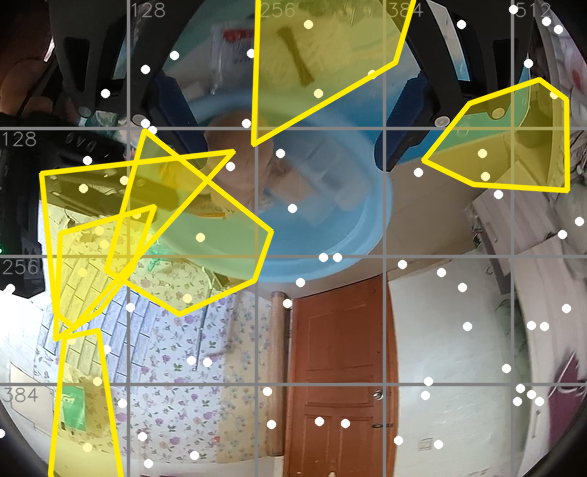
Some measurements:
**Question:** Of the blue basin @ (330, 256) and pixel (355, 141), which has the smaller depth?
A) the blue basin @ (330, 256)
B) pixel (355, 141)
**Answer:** B

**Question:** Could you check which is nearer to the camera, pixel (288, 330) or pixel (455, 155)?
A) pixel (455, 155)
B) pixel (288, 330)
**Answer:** A

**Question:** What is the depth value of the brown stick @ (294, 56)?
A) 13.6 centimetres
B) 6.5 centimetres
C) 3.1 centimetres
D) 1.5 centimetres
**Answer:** A

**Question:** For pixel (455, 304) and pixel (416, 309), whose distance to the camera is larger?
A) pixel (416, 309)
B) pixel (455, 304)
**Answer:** A

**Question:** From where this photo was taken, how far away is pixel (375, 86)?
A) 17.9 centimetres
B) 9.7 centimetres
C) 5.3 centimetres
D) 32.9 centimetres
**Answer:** A

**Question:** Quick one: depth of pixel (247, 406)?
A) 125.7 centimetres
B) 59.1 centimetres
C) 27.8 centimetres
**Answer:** A

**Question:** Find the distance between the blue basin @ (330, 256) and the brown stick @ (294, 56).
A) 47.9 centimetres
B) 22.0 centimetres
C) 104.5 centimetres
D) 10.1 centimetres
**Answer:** B

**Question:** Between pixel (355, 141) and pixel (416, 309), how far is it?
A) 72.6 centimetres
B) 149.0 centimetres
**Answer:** B

